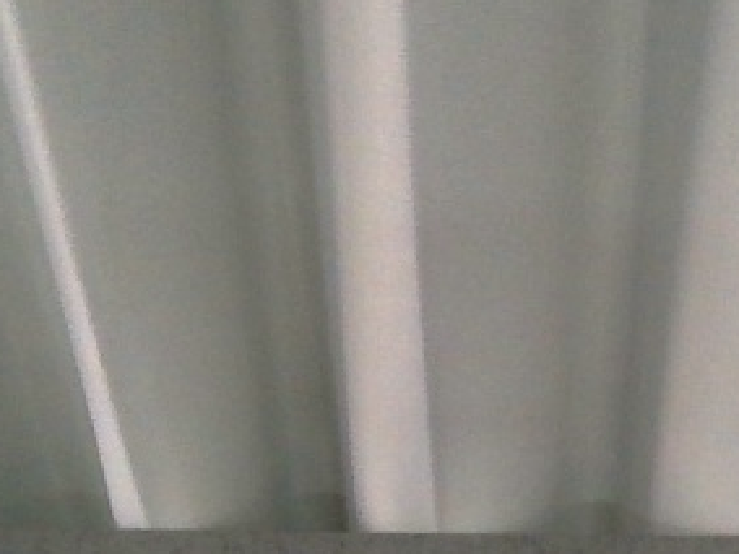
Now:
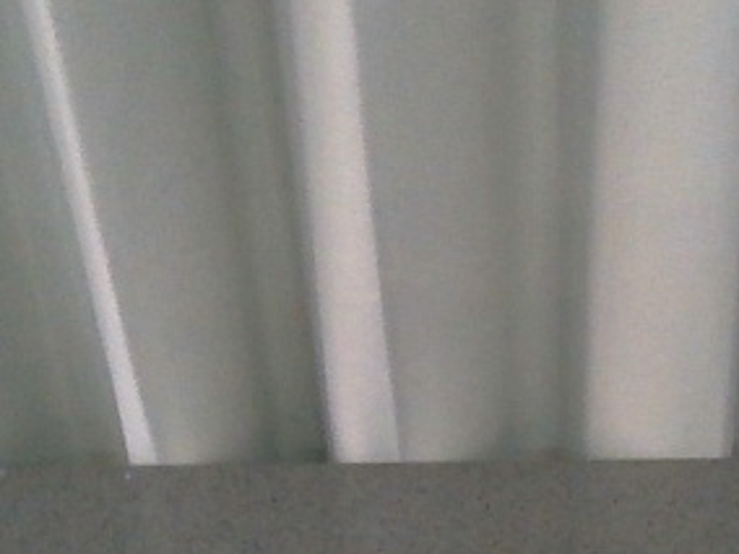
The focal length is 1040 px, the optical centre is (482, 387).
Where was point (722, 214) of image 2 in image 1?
out of view
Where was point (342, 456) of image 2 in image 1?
[368, 524]
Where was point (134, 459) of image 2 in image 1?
[120, 522]
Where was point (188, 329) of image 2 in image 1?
[185, 373]
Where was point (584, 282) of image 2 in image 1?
[665, 328]
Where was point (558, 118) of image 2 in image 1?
[646, 131]
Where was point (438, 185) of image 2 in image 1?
[497, 213]
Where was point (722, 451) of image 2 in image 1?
out of view
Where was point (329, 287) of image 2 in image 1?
[357, 331]
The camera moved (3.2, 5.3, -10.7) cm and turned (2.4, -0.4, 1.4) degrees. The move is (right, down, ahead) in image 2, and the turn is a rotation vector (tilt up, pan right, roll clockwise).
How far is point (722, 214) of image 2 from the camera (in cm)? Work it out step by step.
In image 1: out of view, so can't triangulate
Depth by eye ~ 56.5 cm
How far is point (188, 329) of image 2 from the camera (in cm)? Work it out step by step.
In image 1: (185, 373)
Lens distortion: small
Without the rotation = (185, 373) rotated by (-2.4, 0.4, -1.4) degrees = (193, 424)
Parallax in y = 424 - 329 = 95 px
Pixels from centre = 424 - 387 = 37 px
Depth = (focal length * move down - pixels from centre * move ahead) / parallax = (1040 * 5.3 - 37 * (-10.7)) / 95 = (5512 - (-395.9)) / 95 = 5907.9 / 95 = 62.2 cm
